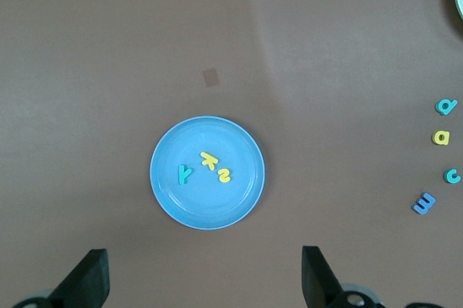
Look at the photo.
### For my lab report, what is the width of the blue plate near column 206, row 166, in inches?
About 7.8 inches, judging by the image.

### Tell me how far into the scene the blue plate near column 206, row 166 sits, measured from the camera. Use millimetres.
Looks like 581 millimetres.

